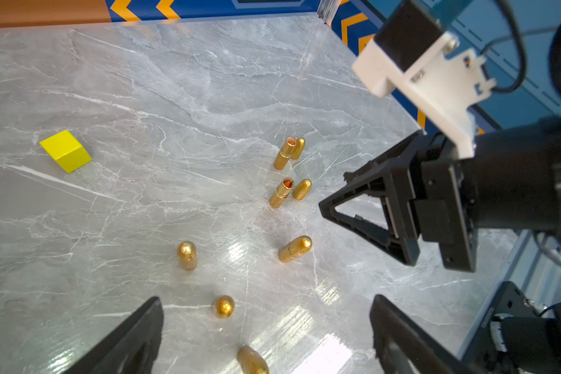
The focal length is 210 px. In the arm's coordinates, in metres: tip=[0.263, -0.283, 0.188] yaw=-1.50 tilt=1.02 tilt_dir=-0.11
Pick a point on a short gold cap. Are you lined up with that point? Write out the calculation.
Short gold cap: at (257, 366)
Where the gripper would land if lowered straight down: (233, 311)
Error right in the picture ≈ 0.022 m
Error up in the picture ≈ -0.037 m
Picture right, in the arm's axes = (cos(yaw), sin(yaw)) = (cos(-1.50), sin(-1.50)) = (0.071, -0.997)
Picture up, in the arm's axes = (-sin(yaw), cos(yaw)) = (0.997, 0.071)
Move = error right × picture right + error up × picture up = 0.022 × (0.071, -0.997) + (-0.037) × (0.997, 0.071) = (-0.035, -0.025) m
Goal = tip + move = (0.263, -0.283) + (-0.035, -0.025) = (0.228, -0.308) m
Distance to move = √((-0.035)² + (-0.025)²) = 0.043 m
Lined up (within 0.02 m)? 0.043 ≥ 0.02, so no
